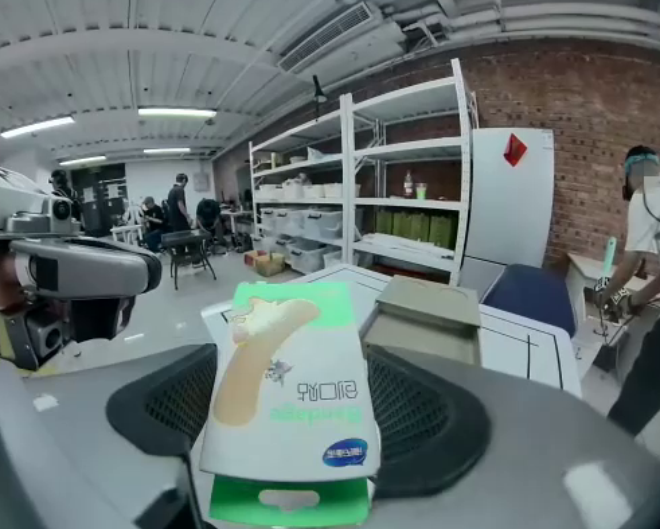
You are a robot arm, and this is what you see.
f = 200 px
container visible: Yes
